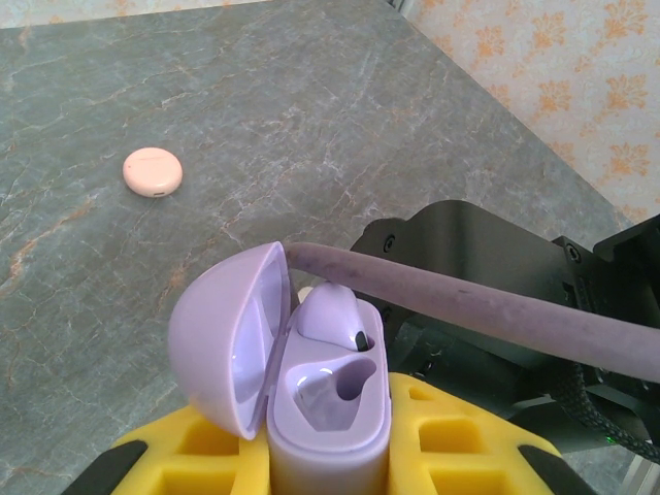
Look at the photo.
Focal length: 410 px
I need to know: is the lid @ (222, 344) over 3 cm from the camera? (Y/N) Y
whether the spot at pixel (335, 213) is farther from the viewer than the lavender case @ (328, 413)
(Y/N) Y
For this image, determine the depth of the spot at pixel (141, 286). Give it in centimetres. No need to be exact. approximately 32 cm
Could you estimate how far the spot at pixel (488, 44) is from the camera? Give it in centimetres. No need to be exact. approximately 67 cm
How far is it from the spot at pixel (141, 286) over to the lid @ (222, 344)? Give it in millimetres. approximately 289 mm
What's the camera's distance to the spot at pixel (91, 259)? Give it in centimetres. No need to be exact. approximately 32 cm
